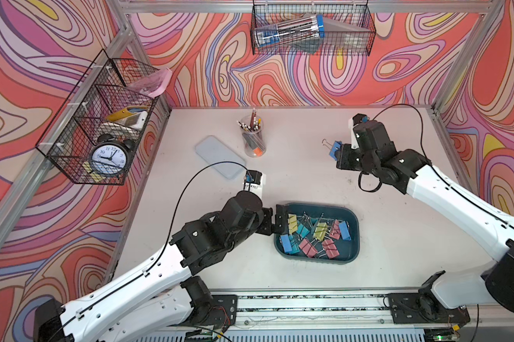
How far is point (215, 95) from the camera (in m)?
1.21
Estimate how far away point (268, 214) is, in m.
0.64
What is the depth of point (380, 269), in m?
0.82
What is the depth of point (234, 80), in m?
1.16
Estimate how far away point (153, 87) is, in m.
0.78
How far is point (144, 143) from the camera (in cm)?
109.0
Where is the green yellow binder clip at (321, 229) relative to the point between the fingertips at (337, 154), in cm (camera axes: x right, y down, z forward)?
-4.2, 23.3, 4.9
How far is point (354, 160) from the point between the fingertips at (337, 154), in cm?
13.1
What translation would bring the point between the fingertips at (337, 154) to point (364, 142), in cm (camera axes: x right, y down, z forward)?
2.5, -4.2, -20.1
